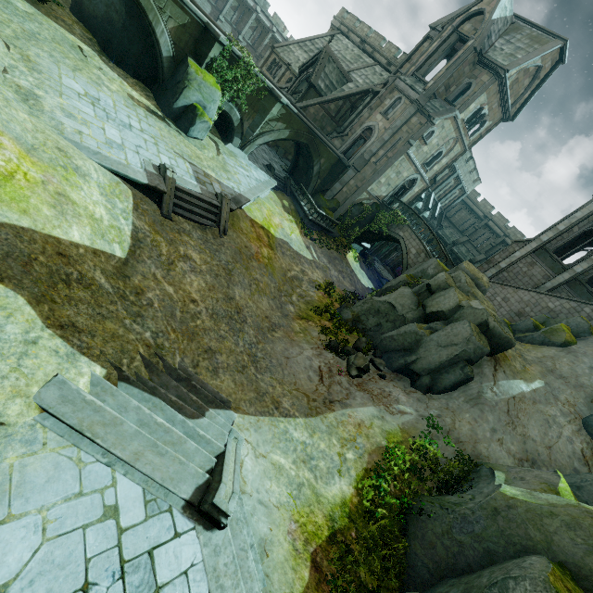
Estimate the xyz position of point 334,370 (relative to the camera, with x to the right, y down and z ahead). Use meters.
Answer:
(1.77, 3.39, 13.65)

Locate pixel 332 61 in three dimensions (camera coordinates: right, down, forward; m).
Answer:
(3.55, -23.37, 29.50)

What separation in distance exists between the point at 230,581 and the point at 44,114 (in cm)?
1417

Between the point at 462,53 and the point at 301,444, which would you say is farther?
the point at 462,53

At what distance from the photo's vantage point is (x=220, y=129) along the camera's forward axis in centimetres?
2264

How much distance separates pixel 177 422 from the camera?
6996 millimetres

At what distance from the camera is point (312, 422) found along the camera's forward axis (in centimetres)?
1083

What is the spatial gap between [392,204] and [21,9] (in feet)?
92.1

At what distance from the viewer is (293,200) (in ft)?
90.8

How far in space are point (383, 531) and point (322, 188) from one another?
2656 centimetres

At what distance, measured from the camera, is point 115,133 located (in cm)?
1223

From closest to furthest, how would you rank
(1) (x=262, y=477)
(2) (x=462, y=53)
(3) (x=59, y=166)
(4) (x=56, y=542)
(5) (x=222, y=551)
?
(4) (x=56, y=542), (5) (x=222, y=551), (1) (x=262, y=477), (3) (x=59, y=166), (2) (x=462, y=53)

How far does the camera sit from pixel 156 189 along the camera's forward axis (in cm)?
1199

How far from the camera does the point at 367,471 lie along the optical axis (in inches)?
402

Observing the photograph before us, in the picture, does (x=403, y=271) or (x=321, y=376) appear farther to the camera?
(x=403, y=271)

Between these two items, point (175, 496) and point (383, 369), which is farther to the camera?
point (383, 369)

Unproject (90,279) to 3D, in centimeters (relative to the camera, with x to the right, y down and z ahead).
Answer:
(-540, -45, 777)

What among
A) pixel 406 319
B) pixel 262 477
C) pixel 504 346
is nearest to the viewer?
pixel 262 477

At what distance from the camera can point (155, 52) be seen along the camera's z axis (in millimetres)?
17062

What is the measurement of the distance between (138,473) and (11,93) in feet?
39.6

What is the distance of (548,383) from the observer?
15492mm

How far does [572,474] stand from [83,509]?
1642 centimetres

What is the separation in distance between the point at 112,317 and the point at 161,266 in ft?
11.4
